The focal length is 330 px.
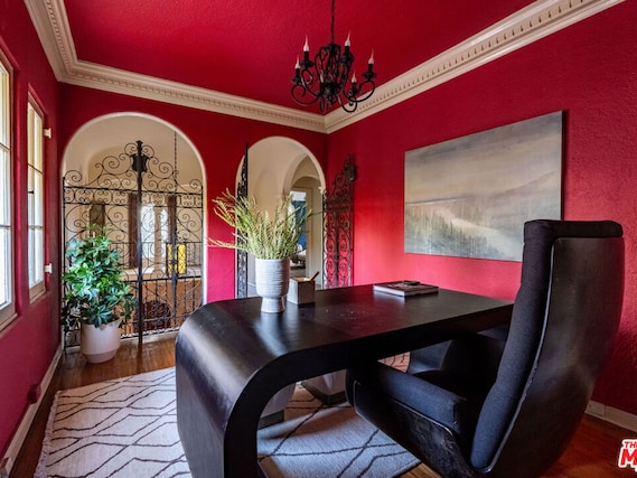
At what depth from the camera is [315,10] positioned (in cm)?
235

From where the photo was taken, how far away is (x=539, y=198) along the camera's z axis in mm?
2387

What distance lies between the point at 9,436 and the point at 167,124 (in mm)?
3002

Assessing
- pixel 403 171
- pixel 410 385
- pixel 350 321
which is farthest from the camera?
pixel 403 171

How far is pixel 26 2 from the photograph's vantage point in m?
2.01

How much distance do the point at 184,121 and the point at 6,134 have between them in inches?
80.2

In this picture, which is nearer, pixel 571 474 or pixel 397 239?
pixel 571 474

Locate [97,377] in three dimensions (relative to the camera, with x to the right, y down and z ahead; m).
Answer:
(-1.78, 1.12, 2.65)

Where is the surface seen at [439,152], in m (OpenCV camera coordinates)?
(1.13, -0.81, 3.11)

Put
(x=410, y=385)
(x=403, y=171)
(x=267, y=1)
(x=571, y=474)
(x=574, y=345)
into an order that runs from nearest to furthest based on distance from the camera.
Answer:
(x=574, y=345), (x=410, y=385), (x=571, y=474), (x=267, y=1), (x=403, y=171)

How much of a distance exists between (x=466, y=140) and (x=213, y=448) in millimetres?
2875

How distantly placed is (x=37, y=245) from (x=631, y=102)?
4.08 meters

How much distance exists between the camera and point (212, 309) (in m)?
1.63

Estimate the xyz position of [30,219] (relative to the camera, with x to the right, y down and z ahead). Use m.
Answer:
(-2.03, -0.13, 2.31)

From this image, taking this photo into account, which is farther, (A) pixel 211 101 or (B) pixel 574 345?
(A) pixel 211 101

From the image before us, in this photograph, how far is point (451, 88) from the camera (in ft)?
9.98

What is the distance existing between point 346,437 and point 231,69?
10.7ft

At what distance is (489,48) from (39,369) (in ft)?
13.6

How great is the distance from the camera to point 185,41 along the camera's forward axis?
2.74 m

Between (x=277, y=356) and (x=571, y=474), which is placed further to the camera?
(x=571, y=474)

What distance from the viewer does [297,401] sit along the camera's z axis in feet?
7.63

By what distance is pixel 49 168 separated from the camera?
2.74 meters

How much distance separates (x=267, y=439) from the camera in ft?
6.24
